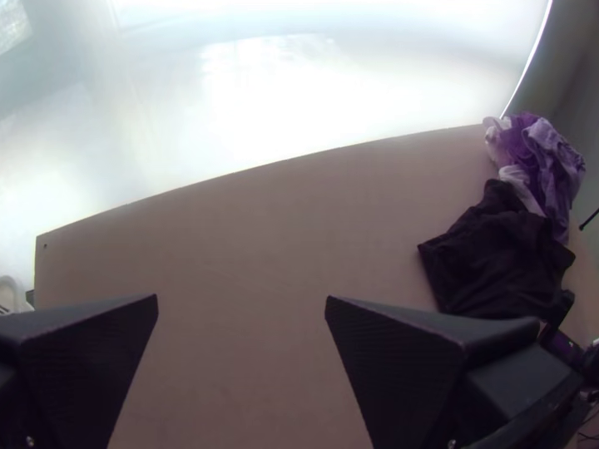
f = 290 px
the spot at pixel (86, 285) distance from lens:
30.5 centimetres
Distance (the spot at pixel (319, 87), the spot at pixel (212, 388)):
54.1 centimetres
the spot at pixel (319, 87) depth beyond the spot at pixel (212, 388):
25.6 centimetres
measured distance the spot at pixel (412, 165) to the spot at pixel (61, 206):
71.6 centimetres
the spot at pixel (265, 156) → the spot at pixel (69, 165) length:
41.2 centimetres
